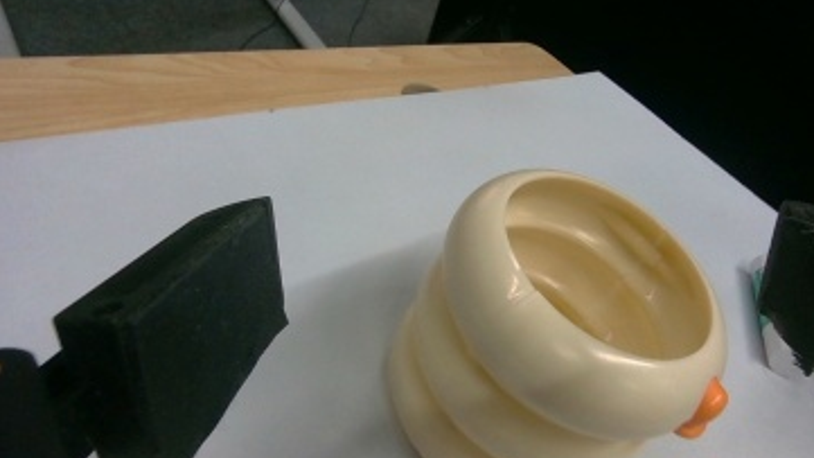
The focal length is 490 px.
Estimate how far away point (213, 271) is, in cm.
6.8
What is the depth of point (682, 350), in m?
0.169
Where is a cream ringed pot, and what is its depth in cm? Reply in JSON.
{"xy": [560, 323], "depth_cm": 13.3}
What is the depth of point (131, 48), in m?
1.260
